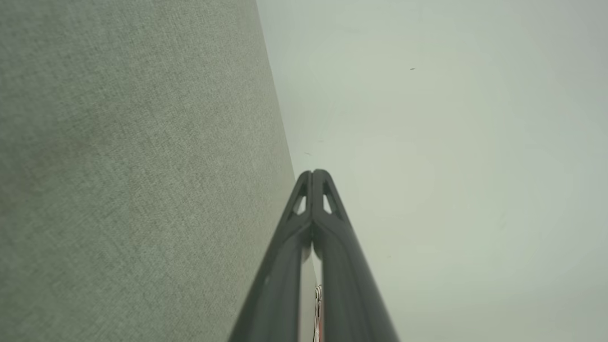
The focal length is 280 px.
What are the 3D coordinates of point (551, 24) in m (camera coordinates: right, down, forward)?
(0.385, -0.228, 0.394)

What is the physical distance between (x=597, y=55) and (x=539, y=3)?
13.9 centimetres

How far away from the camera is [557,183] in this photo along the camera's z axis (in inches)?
19.62

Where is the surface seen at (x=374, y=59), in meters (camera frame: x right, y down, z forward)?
(0.115, -0.182, 0.439)

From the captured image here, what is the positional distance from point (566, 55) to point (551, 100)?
0.074 m

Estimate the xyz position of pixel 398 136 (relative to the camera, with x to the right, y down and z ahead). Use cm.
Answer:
(18.0, -6.5, 51.1)

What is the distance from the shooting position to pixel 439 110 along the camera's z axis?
0.483m

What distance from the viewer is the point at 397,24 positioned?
410 millimetres

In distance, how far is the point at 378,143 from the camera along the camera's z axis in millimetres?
529

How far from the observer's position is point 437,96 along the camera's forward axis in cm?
47.0

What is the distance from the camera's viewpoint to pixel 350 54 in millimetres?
443

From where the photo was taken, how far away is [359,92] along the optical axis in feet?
1.561

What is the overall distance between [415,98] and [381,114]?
62 millimetres

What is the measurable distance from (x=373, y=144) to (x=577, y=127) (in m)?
0.364

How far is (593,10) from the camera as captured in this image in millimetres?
379

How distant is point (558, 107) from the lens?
1.448ft
